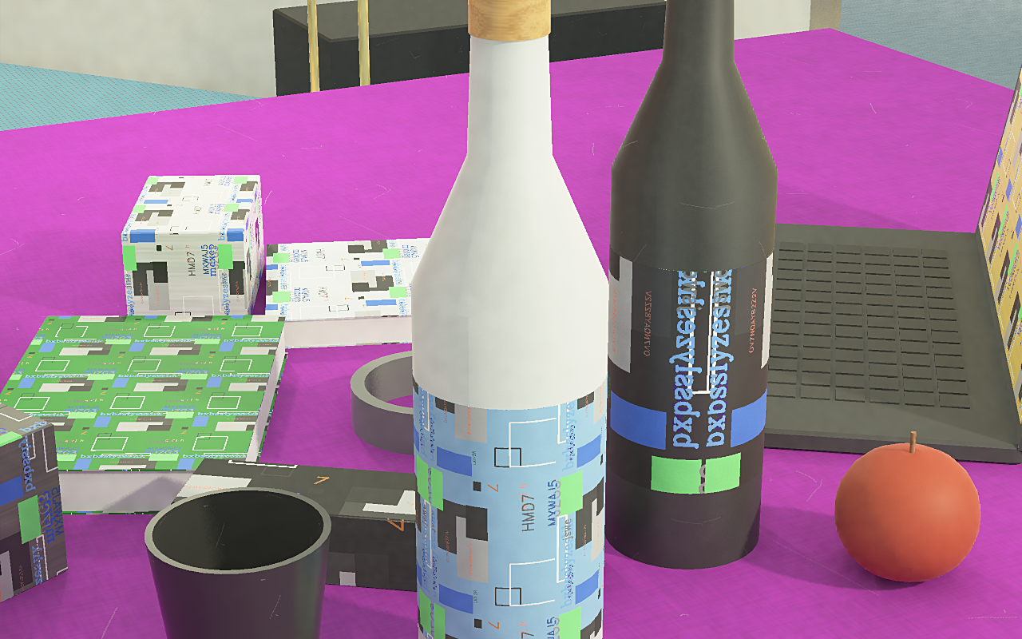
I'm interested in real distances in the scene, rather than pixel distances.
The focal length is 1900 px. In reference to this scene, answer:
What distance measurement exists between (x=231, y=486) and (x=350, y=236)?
473 millimetres

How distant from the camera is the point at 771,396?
1.06 m

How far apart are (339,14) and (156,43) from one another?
1.15 m

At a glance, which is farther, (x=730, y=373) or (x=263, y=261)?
(x=263, y=261)

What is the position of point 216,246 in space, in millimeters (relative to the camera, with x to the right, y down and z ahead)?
(-181, -45, 1170)

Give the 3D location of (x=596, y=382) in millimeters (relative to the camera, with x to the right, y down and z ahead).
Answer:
(32, 24, 725)

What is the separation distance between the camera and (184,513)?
778 millimetres

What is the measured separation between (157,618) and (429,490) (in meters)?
0.19

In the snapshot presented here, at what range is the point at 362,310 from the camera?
1.17 meters

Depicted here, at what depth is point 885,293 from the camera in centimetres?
120.9

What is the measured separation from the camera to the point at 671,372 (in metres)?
0.87

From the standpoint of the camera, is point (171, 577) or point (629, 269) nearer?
point (171, 577)

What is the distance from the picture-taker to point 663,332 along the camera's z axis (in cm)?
86.1

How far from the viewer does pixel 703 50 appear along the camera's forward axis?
834 millimetres

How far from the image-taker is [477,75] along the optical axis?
0.69 meters

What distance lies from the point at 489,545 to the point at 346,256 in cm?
55.2

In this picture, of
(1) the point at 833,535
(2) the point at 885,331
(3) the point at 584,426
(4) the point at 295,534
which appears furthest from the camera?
(2) the point at 885,331
